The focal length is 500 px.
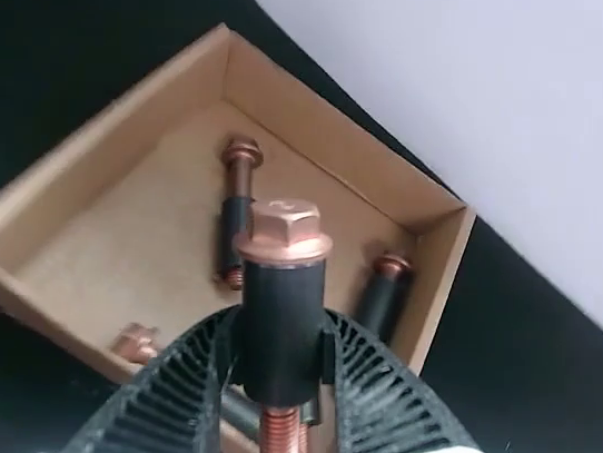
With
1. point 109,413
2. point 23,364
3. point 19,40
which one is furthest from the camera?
point 19,40

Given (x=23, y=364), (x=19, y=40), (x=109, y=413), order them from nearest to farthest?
1. (x=109, y=413)
2. (x=23, y=364)
3. (x=19, y=40)

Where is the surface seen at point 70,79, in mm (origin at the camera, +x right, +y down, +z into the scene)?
(-122, -77, 267)

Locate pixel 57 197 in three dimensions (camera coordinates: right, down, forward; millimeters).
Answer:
(-97, -12, 201)

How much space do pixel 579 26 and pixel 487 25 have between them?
43mm

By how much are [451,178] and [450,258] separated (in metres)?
0.092

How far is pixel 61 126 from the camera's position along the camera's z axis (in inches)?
9.92

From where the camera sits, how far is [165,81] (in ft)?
0.757

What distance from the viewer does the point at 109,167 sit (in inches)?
8.92

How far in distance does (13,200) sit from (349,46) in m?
0.215

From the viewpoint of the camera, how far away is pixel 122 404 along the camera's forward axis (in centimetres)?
9.1

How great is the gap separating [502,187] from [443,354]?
10.8cm

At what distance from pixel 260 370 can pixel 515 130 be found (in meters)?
0.226

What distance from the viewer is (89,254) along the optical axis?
0.222 metres

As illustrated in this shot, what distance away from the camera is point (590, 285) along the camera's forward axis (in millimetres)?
317

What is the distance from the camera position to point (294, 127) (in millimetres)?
289

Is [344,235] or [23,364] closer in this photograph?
[23,364]

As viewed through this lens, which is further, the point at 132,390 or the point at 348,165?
the point at 348,165

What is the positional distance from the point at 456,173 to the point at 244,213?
148 mm

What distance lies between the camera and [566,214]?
0.971 ft

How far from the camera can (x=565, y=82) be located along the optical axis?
0.256 metres

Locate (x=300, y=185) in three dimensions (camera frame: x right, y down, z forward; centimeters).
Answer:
(0.0, -2.3, 28.8)

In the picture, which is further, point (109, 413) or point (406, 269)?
point (406, 269)
